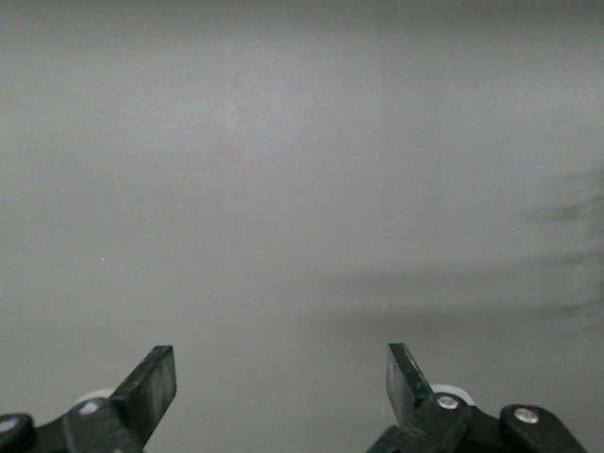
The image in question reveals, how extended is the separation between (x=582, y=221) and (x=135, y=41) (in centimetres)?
69.1

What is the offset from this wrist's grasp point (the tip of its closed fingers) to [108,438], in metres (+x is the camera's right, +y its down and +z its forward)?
(-0.037, -0.012, -0.077)

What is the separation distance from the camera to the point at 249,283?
0.559m

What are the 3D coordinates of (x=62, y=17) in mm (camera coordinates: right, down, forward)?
(-343, -302, 515)

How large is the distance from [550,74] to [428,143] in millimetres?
187

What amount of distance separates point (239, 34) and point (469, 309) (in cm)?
52.1

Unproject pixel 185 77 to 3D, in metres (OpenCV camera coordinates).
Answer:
(-0.171, -0.218, 0.519)

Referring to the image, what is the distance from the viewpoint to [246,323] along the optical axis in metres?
0.568

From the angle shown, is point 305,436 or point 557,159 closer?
point 557,159

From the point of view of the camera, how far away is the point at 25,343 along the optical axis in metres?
0.588

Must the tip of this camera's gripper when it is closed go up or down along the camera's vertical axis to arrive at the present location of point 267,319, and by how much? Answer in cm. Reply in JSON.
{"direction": "down", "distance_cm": 7.5}

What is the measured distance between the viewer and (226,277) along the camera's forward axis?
55.9 cm

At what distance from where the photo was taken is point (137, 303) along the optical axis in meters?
0.571

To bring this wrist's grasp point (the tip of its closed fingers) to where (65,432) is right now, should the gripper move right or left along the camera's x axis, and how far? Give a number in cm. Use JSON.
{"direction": "left", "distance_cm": 5.3}

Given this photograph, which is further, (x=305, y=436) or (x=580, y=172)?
(x=305, y=436)

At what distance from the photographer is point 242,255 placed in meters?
0.553

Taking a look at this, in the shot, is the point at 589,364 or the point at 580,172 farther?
the point at 589,364

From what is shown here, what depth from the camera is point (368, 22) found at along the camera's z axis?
49.9cm

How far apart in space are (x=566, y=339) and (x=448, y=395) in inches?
22.36

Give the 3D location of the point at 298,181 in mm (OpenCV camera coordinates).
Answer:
(-9, -71, 533)

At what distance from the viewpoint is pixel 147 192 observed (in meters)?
0.545

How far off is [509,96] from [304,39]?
0.296 m

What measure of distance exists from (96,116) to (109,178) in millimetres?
92

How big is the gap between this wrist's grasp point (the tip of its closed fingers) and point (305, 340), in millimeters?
418

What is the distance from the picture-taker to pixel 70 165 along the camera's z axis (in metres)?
0.544
